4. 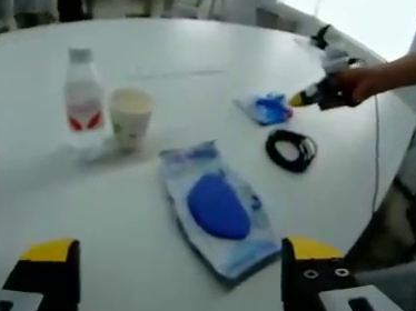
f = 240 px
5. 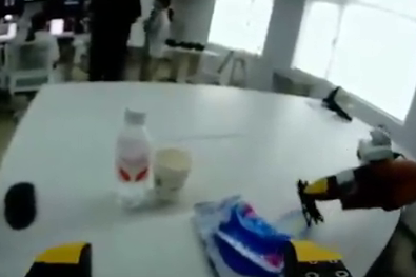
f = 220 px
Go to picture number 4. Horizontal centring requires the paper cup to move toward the right.
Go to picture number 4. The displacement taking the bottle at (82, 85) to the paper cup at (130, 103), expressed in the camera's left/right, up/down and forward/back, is 1.8 inches to the right, 0.6 inches down and 2.9 inches forward.
